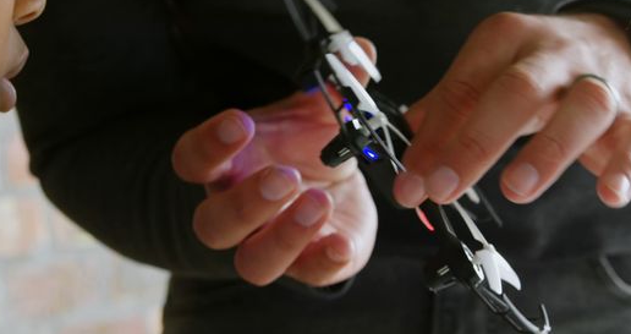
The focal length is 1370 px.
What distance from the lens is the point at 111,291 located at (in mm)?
2279

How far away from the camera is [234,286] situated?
103cm

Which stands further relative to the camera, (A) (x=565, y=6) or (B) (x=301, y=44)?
(B) (x=301, y=44)

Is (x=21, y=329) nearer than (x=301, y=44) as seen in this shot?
No

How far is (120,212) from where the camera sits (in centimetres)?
101

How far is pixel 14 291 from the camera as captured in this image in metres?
2.12

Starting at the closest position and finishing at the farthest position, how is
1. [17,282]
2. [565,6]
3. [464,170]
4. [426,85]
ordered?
[464,170] < [565,6] < [426,85] < [17,282]

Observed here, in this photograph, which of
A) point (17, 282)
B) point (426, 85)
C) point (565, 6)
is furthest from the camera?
point (17, 282)

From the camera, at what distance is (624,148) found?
0.69 meters

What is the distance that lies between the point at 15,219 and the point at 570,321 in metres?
1.29

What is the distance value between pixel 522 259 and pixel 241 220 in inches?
9.9

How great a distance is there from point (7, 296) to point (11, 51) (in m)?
1.38

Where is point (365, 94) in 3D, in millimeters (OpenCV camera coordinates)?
(25, -36, 681)

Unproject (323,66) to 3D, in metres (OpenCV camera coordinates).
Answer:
(0.00, -0.05, 0.72)

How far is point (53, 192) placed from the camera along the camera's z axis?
1.08 meters

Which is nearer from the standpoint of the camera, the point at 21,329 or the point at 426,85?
the point at 426,85

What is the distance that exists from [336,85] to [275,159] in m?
0.21

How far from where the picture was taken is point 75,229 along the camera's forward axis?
2.20m

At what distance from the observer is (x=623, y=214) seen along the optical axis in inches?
39.2

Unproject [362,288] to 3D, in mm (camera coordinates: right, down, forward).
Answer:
(34, 88, 1001)

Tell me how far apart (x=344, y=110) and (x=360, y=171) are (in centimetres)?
24

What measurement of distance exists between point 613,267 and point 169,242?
324 mm

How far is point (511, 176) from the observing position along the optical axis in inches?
27.0
